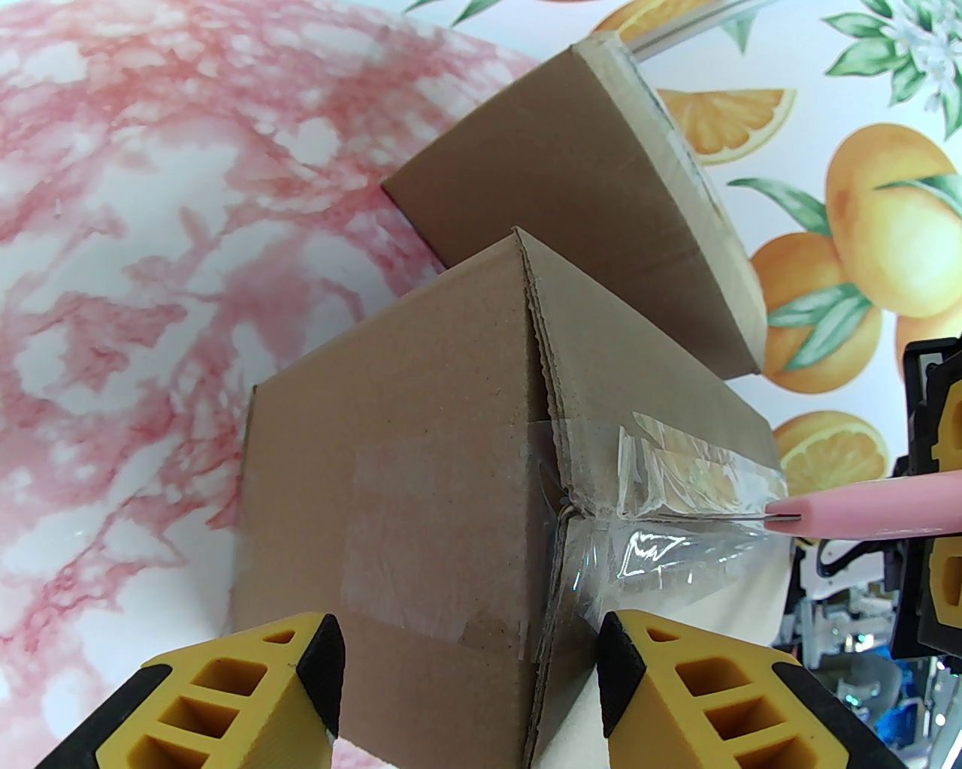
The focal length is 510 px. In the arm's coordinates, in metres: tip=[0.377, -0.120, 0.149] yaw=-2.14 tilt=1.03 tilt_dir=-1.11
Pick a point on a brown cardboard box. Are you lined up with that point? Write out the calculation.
Brown cardboard box: pixel (389, 465)
Spot straight below the gripper: (223, 577)
Offset right in the picture ~ 0.007 m
Offset up in the picture ~ 0.037 m
Picture right, in the arm's axes = (cos(yaw), sin(yaw)) = (cos(-2.14), sin(-2.14)) = (-0.539, -0.842)
Picture up, in the arm's axes = (-sin(yaw), cos(yaw)) = (0.842, -0.539)
Move = offset right * picture right + offset up * picture up = 0.007 * (-0.539, -0.842) + 0.037 * (0.842, -0.539) = (0.027, -0.026) m
New position = tip + move = (0.377, -0.120) + (0.027, -0.026) = (0.404, -0.146) m
Distance to move = sqrt(0.027**2 + (-0.026)**2) = 0.037 m
Lined up (within 0.02 m)? 0.037 >= 0.02, so no
